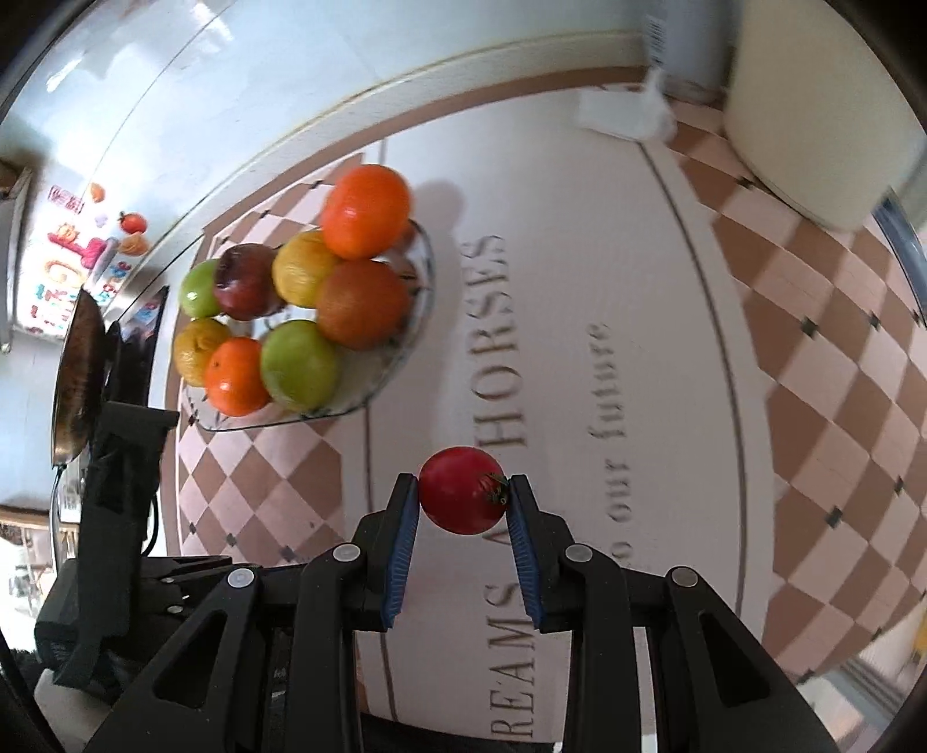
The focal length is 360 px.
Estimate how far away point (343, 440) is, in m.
0.236
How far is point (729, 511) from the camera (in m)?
0.147
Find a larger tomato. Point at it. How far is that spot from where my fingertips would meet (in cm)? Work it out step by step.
Where the fingertips would meet: at (464, 491), depth ≈ 12.9 cm
Larger tomato: at (462, 482), depth ≈ 11.2 cm
Forward = object depth - fingertip depth = 11.2 - 12.9 = -1.7 cm
Right of the fingertips ≈ -0.1 cm
Down from the fingertips ≈ -0.8 cm
Straight-line distance = √(forward² + right² + down²) = √((-1.7)² + (-0.1)² + (-0.8)²) = 1.9 cm
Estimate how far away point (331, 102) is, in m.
0.275
